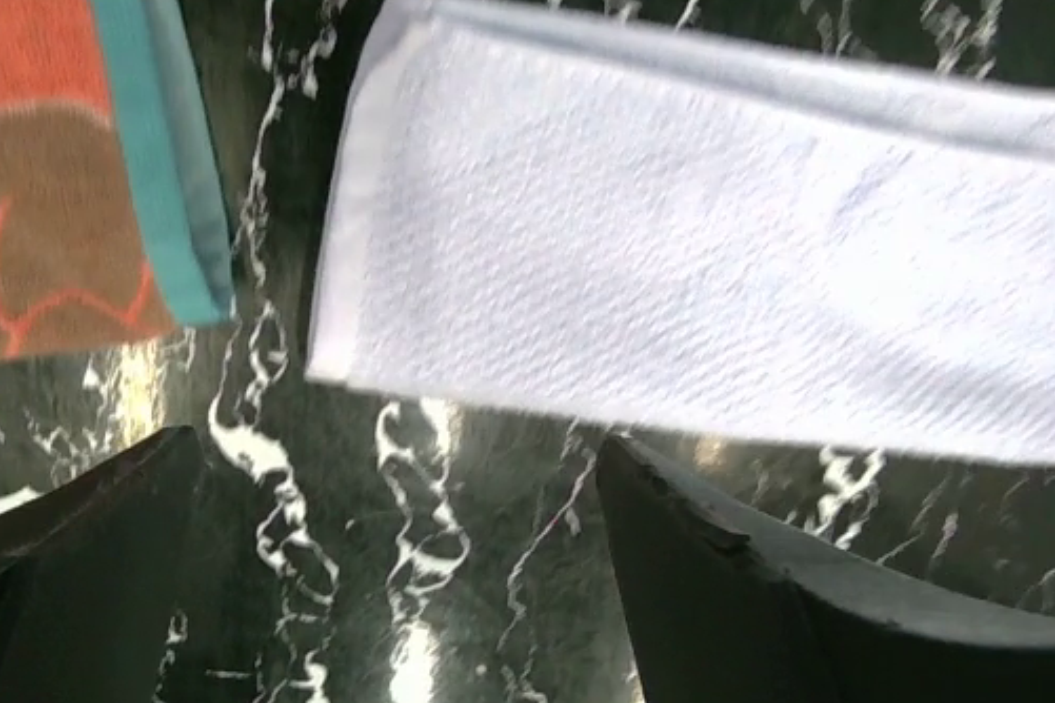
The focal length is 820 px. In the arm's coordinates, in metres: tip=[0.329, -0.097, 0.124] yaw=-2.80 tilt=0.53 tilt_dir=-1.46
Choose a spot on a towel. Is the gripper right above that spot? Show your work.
Towel: at (601, 222)
Spot straight below the gripper: (357, 295)
Offset right in the picture ≈ 0.074 m
Offset up in the picture ≈ 0.020 m
Picture right, in the arm's axes = (cos(yaw), sin(yaw)) = (cos(-2.80), sin(-2.80)) = (-0.942, -0.335)
Picture up, in the arm's axes = (-sin(yaw), cos(yaw)) = (0.335, -0.942)
Move = offset right × picture right + offset up × picture up = 0.074 × (-0.942, -0.335) + 0.020 × (0.335, -0.942) = (-0.063, -0.044) m
Target = tip + move = (0.329, -0.097) + (-0.063, -0.044) = (0.266, -0.141) m
Length of the move = √((-0.063)² + (-0.044)²) = 0.077 m
Lined up (within 0.02 m)? 0.077 ≥ 0.02, so no
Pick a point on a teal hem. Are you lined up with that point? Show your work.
Teal hem: at (192, 302)
Spot straight below the gripper: (357, 295)
Offset right in the picture ≈ -0.045 m
Offset up in the picture ≈ 0.003 m
Picture right, in the arm's axes = (cos(yaw), sin(yaw)) = (cos(-2.80), sin(-2.80)) = (-0.942, -0.335)
Picture up, in the arm's axes = (-sin(yaw), cos(yaw)) = (0.335, -0.942)
Move = offset right × picture right + offset up × picture up = -0.045 × (-0.942, -0.335) + 0.003 × (0.335, -0.942) = (0.043, 0.012) m
Target = tip + move = (0.329, -0.097) + (0.043, 0.012) = (0.372, -0.085) m
Length of the move = √(0.043² + 0.012²) = 0.045 m
Lined up (within 0.02 m)? 0.045 ≥ 0.02, so no
